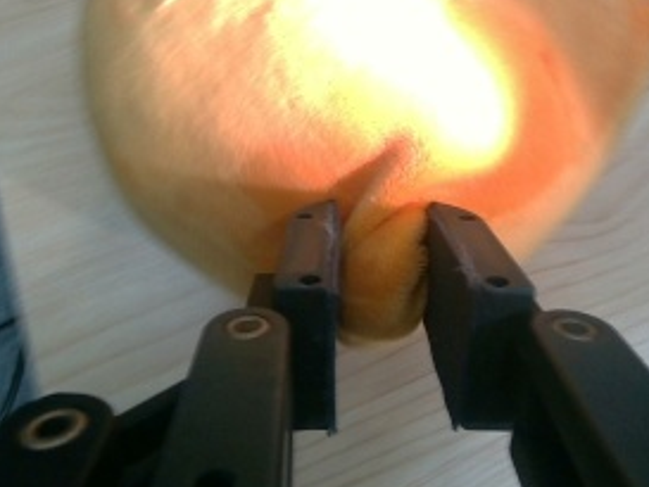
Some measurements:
How far is the spot at pixel (379,445) to the spot at pixel (103,255) in m? Tell me briefly.
=> 0.115 metres
i need the depth for the spot at pixel (628,378)
Report lengths in m. Answer in a sentence.
=> I'd say 0.062 metres.
How far are the spot at pixel (227,122) and the spot at pixel (628,378) from each other in m? Tell me briefly.
=> Straight line: 0.136 metres.
The spot at pixel (227,122) or the spot at pixel (498,255): which one is farther away from the camera? Answer in a sentence.
=> The spot at pixel (227,122) lies farther out.
Could you tell me how far apart the spot at pixel (498,255) and the spot at pixel (426,400) really are in m? Answer in a sentence.
=> They're about 0.089 metres apart.
Which is closer to where the photo was taken from, the spot at pixel (103,255) or the spot at pixel (379,445)? Tell me briefly.
=> Should be the spot at pixel (379,445).
I need to know: is the spot at pixel (203,124) over 0.07 metres from the camera? (Y/N)
=> Y
